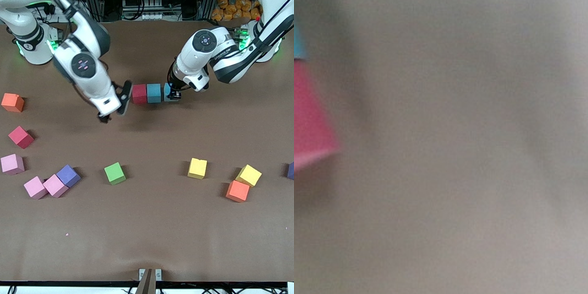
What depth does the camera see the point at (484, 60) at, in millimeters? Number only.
270
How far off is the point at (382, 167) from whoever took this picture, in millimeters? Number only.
296
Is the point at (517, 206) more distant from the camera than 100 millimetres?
Yes
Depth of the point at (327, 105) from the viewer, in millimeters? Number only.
306
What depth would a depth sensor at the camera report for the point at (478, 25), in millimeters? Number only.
270
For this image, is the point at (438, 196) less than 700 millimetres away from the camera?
Yes
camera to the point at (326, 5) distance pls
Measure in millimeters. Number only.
301
